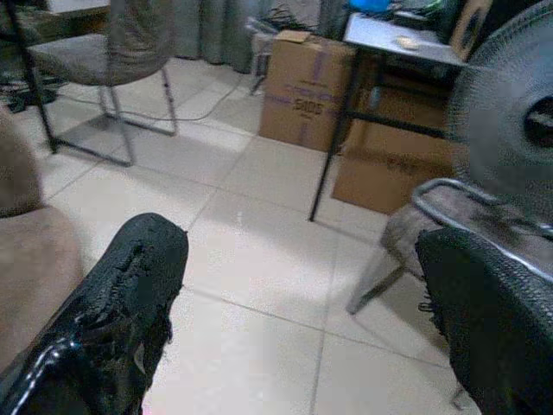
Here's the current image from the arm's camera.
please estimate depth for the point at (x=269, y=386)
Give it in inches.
around 33.6 inches

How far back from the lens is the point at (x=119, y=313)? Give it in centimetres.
around 6.2 centimetres

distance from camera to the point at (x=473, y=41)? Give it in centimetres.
around 90.8 centimetres

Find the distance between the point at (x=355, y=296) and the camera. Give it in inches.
around 39.6 inches

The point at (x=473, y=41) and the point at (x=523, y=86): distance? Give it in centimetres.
around 32.2 centimetres

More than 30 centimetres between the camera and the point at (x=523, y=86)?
yes

